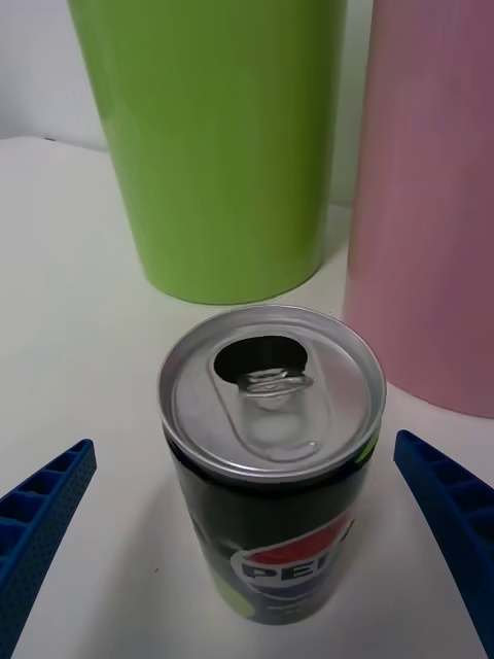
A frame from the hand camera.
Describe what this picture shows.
An opened Pepsi can stands on a white surface between two blue gripper fingers, with a large green container and a large pink container behind it.
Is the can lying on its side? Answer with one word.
No
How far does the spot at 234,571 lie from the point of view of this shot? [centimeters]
10.9cm
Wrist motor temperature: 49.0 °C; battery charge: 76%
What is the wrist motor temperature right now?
The wrist motor temperature is 49.0 °C.
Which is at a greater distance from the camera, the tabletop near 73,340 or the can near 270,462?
the tabletop
